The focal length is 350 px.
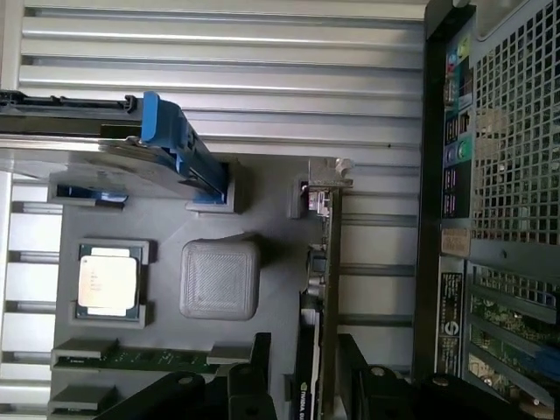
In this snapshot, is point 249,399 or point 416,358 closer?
point 249,399

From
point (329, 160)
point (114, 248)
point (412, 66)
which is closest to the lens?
point (329, 160)

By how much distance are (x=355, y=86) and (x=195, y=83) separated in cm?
12.9

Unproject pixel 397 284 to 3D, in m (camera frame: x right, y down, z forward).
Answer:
(0.093, 0.055, 0.270)

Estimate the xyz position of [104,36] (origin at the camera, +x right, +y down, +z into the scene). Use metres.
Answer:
(-0.144, -0.147, 0.281)

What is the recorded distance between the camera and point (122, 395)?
0.852 ft

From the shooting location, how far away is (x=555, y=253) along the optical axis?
0.487 ft

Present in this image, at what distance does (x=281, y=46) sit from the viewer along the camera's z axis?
278mm

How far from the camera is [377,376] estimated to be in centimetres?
10.3

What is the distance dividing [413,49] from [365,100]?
0.057 metres

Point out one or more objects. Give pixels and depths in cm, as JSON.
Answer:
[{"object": "square silver processor chip", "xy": [107, 283], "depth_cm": 24.8}, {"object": "gpu", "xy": [330, 262], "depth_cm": 19.7}, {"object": "memory stick", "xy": [144, 357], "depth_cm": 24.9}]

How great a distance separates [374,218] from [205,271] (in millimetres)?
180

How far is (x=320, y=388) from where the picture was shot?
189 mm

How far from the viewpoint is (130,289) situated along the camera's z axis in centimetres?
24.8

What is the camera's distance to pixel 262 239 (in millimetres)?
265

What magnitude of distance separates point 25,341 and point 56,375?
0.129 ft

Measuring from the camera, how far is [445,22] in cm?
23.3

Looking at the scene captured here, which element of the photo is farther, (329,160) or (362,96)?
(362,96)
